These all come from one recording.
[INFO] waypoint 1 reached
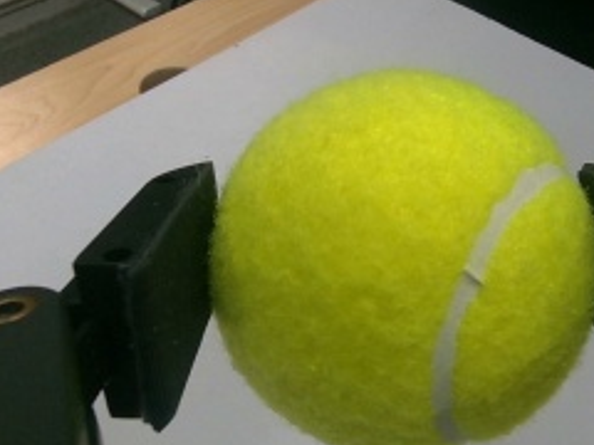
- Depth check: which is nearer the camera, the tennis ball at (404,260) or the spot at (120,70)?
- The tennis ball at (404,260) sits closer.
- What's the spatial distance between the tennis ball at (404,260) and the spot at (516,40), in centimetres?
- About 46.3 centimeters apart.
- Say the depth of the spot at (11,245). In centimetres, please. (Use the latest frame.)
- About 30.8 centimeters.
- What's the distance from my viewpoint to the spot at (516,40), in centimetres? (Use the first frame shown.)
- The spot at (516,40) sits about 46.7 centimeters away.
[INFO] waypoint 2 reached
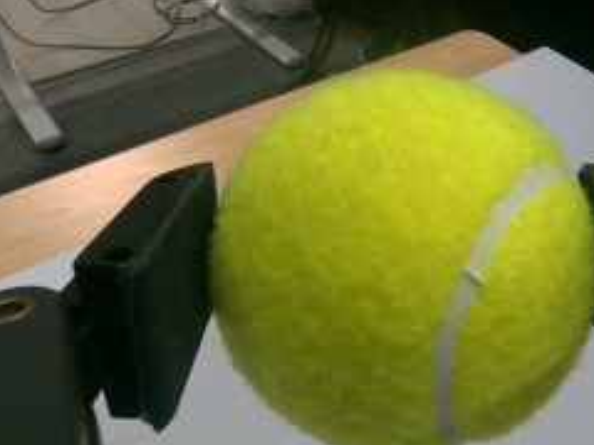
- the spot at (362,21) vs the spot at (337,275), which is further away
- Probably the spot at (362,21).
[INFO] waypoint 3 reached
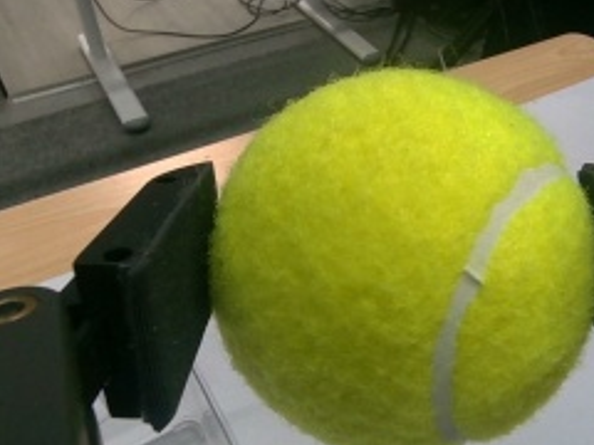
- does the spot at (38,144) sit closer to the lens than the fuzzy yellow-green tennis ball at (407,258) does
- No.
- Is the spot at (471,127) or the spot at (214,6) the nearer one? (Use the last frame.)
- It's the spot at (471,127).
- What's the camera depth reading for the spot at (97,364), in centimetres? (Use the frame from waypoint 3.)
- 8.1 centimeters from the camera.
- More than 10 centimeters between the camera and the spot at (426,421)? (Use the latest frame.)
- No.
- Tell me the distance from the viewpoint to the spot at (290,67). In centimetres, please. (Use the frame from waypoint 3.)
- It's about 179.5 centimeters away.
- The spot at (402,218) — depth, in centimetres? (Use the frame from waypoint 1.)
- Roughly 7.6 centimeters from the viewpoint.
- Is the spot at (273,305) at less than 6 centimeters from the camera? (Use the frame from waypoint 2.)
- No.
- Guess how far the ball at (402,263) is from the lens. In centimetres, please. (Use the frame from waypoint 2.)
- I'd estimate 7.6 centimeters.
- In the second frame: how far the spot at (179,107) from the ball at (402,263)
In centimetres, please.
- Best guess: 165.3 centimeters.
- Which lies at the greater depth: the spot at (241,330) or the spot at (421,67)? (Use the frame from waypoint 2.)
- The spot at (421,67) is further away.
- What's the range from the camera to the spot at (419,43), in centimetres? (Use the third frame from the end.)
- Depth: 45.7 centimeters.
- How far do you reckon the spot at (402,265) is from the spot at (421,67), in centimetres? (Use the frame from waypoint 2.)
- It comes to 55.2 centimeters.
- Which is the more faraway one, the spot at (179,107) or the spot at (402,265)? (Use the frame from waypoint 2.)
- The more distant is the spot at (179,107).
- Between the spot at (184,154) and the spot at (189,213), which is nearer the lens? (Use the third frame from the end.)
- The spot at (189,213) sits closer.
